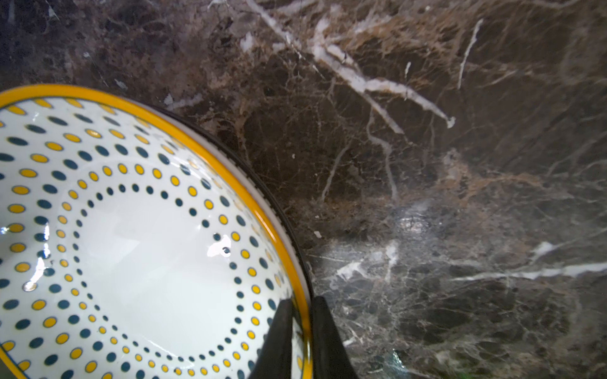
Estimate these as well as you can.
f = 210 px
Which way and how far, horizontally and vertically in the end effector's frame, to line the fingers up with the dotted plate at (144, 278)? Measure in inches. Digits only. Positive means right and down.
[-4.1, 1.0]

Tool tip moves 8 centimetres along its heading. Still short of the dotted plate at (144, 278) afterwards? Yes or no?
no

